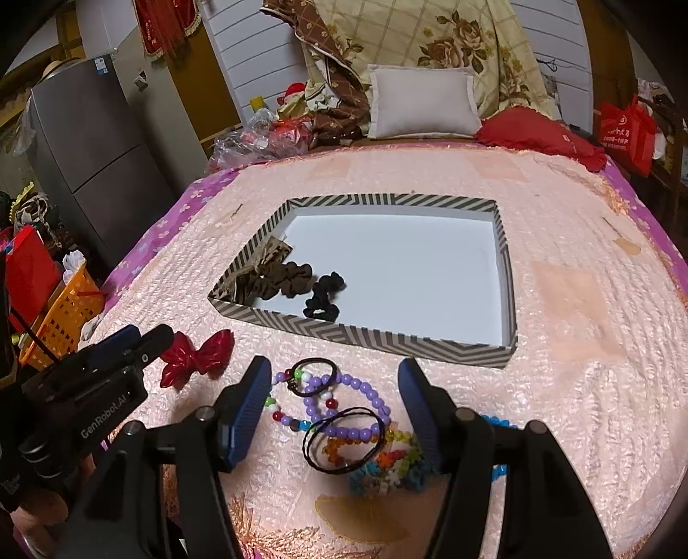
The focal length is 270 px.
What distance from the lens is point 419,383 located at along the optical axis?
96 mm

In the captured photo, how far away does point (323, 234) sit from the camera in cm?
38.0

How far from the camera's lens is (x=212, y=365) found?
0.255m

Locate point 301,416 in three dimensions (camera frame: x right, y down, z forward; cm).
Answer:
(-2.7, 10.6, 21.1)

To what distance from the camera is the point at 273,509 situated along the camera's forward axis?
6.08 inches

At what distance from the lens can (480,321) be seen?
0.731 feet

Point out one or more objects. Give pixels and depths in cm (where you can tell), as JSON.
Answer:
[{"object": "red bag", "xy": [628, 133]}, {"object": "black scrunchie", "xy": [323, 297], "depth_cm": 27.4}, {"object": "striped shallow box", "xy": [379, 338], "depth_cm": 21.4}, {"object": "grey fridge", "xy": [86, 142]}, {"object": "red bow", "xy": [196, 355], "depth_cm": 26.8}, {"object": "orange basket", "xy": [65, 314]}]

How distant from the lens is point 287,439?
0.198m

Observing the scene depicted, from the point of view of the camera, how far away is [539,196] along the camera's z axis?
0.329m

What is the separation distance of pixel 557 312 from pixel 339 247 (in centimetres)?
28.3

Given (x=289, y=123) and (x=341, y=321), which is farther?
(x=289, y=123)

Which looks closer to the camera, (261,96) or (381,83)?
(381,83)

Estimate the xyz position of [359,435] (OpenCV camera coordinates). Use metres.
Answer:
(0.020, 0.107, 0.178)

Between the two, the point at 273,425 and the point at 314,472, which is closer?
the point at 314,472

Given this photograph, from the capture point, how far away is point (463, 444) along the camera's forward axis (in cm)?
6.3

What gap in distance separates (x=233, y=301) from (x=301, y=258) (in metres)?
0.112

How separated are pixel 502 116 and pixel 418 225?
64.3 centimetres

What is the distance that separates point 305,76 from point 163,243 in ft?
3.081
